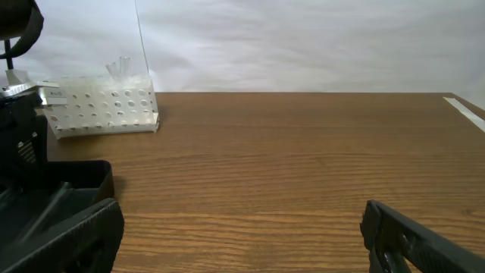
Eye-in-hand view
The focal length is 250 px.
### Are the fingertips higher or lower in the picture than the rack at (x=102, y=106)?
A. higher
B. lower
B.

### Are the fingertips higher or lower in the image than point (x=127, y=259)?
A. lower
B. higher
B.

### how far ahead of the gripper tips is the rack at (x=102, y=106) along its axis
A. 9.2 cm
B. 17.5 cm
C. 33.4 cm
C.

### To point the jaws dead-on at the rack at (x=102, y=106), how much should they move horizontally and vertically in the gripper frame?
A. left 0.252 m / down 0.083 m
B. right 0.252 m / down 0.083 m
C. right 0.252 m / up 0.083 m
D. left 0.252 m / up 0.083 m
A.

